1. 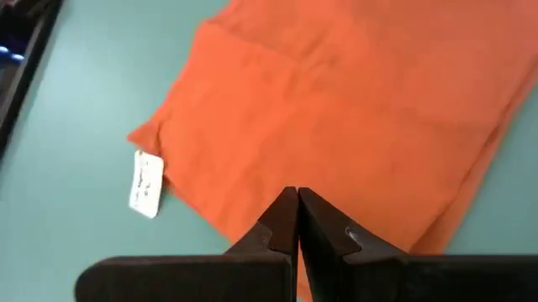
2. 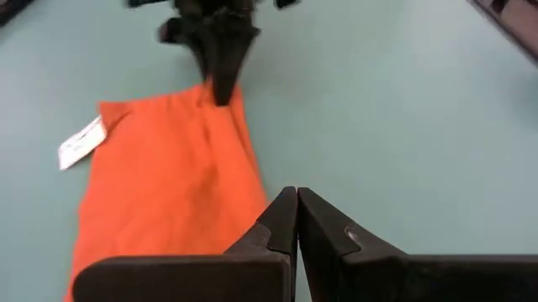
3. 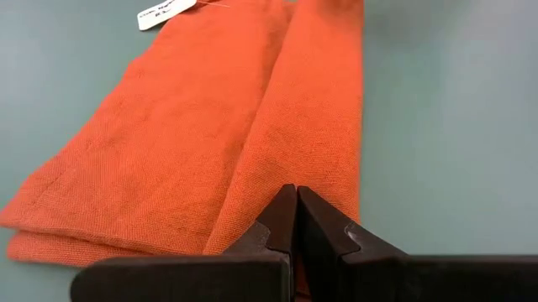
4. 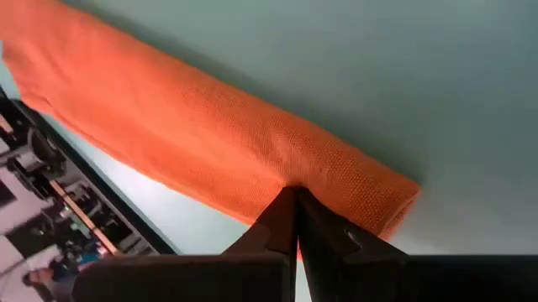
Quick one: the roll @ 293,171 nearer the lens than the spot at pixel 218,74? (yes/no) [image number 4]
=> Yes
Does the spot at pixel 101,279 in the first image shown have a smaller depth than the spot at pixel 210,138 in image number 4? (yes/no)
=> Yes
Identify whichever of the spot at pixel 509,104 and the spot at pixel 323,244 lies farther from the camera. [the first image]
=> spot at pixel 509,104
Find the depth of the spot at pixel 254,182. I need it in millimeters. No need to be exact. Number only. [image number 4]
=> 125
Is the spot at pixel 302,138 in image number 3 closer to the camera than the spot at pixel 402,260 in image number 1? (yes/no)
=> No
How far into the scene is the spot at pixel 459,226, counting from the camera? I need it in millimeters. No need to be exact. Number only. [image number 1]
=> 148
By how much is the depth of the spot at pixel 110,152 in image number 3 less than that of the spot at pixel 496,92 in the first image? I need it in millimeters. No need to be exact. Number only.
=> 35
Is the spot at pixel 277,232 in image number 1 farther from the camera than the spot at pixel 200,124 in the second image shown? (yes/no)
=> No
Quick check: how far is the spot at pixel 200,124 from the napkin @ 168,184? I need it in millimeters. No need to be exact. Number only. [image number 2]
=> 78
